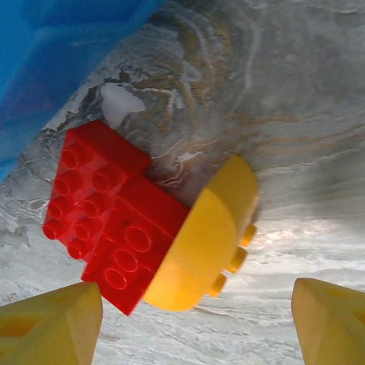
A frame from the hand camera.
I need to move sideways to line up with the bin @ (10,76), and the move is 4cm to the left.
